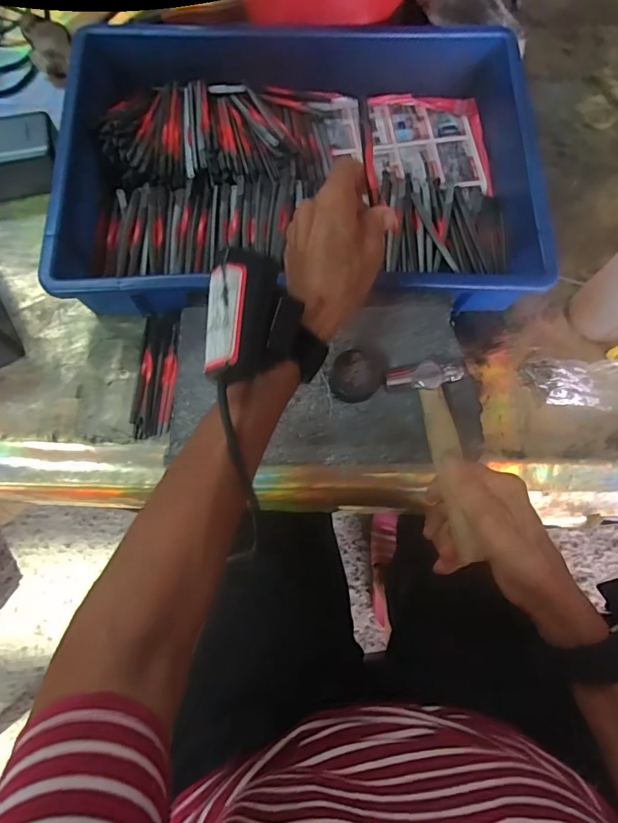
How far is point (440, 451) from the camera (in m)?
0.35
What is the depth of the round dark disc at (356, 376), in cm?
37.7
